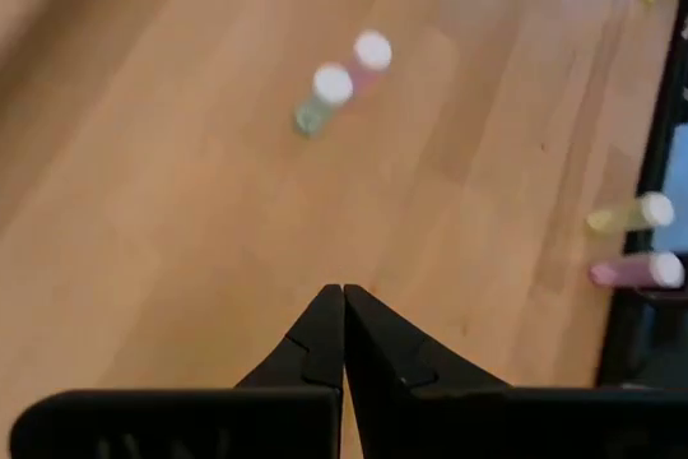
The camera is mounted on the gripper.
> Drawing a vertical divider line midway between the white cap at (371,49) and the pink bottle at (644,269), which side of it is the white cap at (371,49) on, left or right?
left
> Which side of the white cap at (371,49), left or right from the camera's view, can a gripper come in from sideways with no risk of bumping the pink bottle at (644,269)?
left
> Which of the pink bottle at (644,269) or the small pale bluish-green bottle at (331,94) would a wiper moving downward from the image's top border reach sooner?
the small pale bluish-green bottle
